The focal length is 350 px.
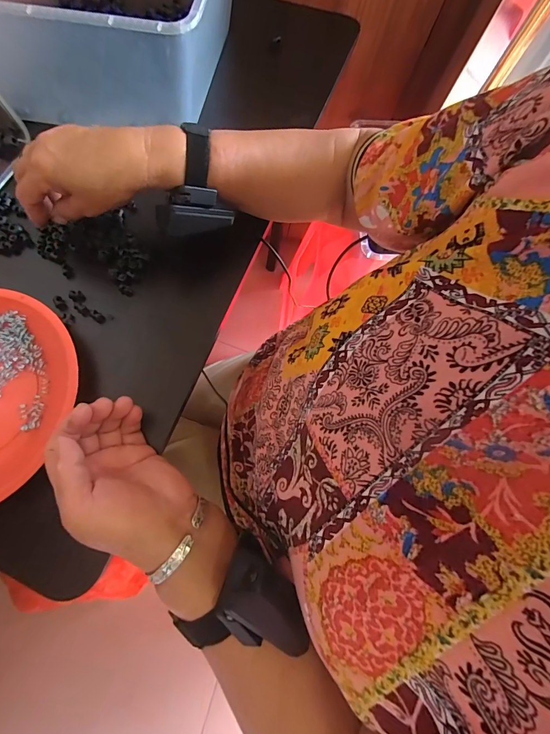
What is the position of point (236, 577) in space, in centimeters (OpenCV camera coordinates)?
(-2.6, 12.1, 22.6)

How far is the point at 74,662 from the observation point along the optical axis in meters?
1.209

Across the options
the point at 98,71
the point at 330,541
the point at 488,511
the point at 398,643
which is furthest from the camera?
the point at 98,71

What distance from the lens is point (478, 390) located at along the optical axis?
18.1 centimetres

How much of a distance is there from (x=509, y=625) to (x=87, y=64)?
51.0 cm

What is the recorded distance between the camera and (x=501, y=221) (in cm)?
18.9

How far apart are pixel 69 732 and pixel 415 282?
1545mm

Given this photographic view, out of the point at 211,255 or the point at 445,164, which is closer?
the point at 445,164

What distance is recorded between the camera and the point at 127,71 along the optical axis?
1.017 feet

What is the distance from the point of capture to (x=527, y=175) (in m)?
0.179

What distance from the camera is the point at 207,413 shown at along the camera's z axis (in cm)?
53.6

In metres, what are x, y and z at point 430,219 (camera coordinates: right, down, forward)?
(0.103, -0.103, 0.245)

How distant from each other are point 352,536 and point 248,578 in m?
0.069

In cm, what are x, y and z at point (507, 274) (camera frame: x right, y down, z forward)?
(11.0, -4.7, 18.2)

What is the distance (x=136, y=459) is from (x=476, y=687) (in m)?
0.232

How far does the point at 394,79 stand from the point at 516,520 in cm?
84.7

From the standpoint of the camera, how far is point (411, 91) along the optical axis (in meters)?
0.712

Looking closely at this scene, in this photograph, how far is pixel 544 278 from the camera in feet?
0.561

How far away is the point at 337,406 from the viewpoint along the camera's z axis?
0.230m

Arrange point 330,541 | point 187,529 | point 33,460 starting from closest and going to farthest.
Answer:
1. point 330,541
2. point 187,529
3. point 33,460

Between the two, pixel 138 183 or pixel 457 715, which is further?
pixel 138 183

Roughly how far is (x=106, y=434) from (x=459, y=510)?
24.8 centimetres

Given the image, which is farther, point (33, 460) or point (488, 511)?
point (33, 460)
